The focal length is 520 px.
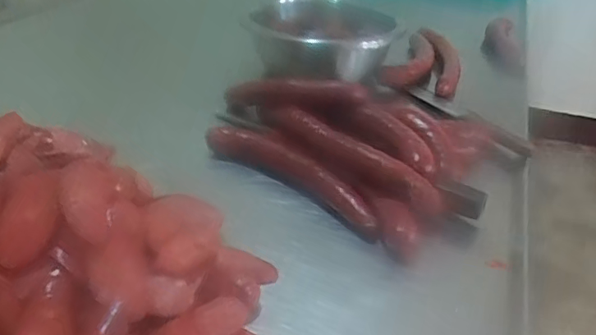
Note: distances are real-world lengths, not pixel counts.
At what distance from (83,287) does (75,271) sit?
0.052 ft

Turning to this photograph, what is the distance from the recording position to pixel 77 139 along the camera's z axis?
1.803ft

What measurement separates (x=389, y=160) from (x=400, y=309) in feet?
0.55

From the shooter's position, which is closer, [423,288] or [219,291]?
[219,291]

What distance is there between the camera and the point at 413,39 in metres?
1.03

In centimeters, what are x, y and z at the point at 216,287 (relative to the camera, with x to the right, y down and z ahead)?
(-7.0, 10.3, 44.5)

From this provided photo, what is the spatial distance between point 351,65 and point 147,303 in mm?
538

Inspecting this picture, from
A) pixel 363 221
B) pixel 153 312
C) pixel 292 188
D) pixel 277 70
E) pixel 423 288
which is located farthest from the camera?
pixel 277 70

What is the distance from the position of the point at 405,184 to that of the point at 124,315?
321 millimetres

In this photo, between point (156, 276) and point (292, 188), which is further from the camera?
point (292, 188)

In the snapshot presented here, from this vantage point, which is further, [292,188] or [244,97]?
[244,97]

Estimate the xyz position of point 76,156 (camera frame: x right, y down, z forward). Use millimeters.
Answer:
(-228, -11, 534)

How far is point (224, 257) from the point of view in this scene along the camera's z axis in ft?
1.61

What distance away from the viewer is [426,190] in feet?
1.92

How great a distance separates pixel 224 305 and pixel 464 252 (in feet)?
0.91

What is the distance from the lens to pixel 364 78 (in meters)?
0.86

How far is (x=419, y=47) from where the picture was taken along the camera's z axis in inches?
40.96

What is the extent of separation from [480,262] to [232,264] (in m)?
0.27

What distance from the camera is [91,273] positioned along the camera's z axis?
0.42 meters

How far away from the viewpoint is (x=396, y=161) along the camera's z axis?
1.891 feet

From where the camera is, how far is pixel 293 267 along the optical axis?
1.704 feet

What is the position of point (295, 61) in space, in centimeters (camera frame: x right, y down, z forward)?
(-0.5, -17.4, 84.8)

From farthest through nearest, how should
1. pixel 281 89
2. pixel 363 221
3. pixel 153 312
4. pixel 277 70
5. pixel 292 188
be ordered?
pixel 277 70, pixel 281 89, pixel 292 188, pixel 363 221, pixel 153 312
